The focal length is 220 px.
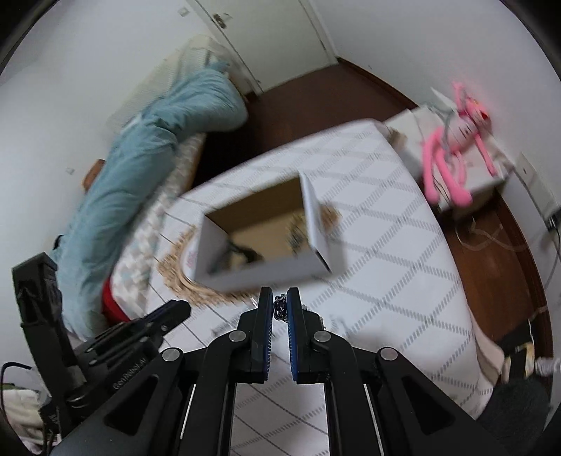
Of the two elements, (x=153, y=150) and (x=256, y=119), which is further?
(x=256, y=119)

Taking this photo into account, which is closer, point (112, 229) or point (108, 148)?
point (112, 229)

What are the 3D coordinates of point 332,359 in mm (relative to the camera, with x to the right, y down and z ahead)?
(17, 39, 61)

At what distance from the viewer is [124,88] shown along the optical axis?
1.41 m

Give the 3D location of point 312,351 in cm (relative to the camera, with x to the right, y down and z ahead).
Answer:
(1.2, 4.1, 7.1)

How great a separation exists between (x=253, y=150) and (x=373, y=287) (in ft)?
4.31

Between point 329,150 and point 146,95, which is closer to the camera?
point 329,150

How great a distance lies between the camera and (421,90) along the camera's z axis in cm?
67.8

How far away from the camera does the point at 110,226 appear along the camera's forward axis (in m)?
0.46

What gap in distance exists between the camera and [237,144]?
1.48 m

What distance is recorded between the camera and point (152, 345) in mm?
112

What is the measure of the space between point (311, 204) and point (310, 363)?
21.7cm

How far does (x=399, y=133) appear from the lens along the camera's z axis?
41.6 cm

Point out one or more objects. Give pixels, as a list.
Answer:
- silver chain (279,310)
- box (315,220)

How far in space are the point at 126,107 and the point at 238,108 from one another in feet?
5.09

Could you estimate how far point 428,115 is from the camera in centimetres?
57.3

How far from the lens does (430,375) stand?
155mm

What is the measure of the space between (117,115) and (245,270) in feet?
8.66
